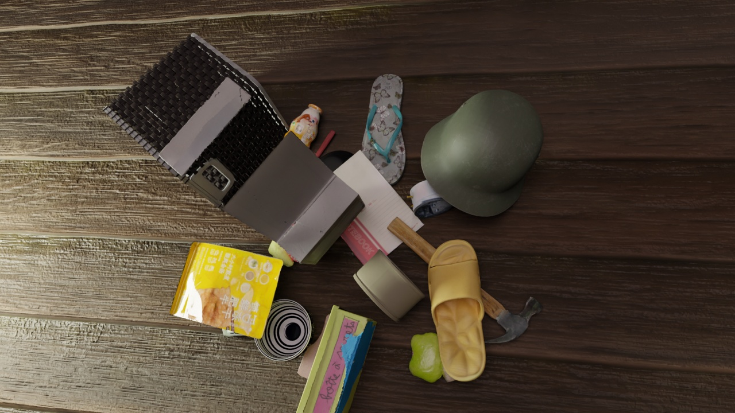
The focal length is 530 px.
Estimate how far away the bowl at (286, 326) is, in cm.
106.9
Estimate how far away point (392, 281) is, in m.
0.984
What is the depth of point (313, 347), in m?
1.067
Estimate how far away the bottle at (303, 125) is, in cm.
119.4
